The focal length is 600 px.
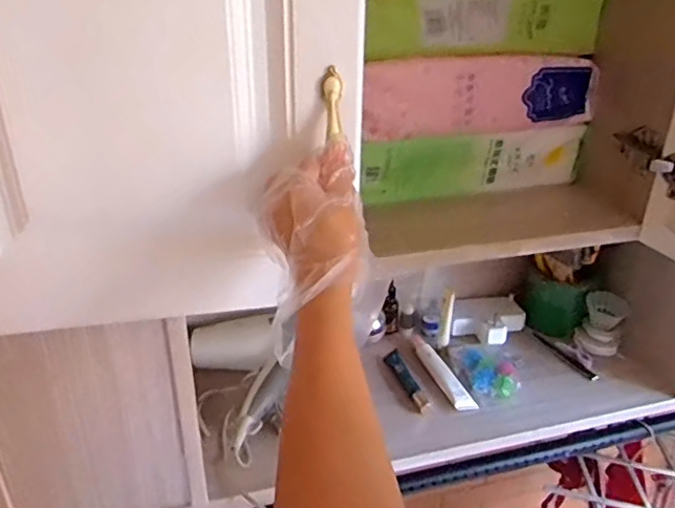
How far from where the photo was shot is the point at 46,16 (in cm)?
41.3

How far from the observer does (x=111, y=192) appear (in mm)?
482

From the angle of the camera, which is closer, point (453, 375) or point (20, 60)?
point (20, 60)

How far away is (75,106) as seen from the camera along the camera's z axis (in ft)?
1.464

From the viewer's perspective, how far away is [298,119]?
18.78 inches

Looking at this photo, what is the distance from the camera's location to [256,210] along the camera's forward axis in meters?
0.503

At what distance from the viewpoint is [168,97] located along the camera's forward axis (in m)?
0.455

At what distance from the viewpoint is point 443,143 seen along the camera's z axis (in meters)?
0.714

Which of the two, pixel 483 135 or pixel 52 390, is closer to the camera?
pixel 52 390

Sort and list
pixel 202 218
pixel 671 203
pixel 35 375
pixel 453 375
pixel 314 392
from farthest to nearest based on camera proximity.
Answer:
pixel 453 375
pixel 671 203
pixel 35 375
pixel 202 218
pixel 314 392

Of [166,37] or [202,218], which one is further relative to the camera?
[202,218]

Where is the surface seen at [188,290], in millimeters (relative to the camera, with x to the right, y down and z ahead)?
(-132, 32, 531)

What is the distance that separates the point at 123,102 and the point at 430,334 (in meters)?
0.668

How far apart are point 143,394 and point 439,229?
40.0 centimetres

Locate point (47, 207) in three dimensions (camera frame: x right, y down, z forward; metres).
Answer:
(-0.232, -0.037, 0.479)

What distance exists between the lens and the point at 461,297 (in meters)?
1.062

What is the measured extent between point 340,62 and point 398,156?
0.249 m

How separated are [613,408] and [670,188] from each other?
0.364 metres

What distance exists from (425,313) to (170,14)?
703 mm

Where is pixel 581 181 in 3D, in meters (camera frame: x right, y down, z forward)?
(0.330, -0.099, 0.812)

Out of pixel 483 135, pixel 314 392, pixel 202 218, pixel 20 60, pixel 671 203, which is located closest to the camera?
pixel 314 392

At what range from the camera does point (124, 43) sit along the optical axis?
1.417 feet

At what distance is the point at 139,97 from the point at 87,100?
0.123 feet
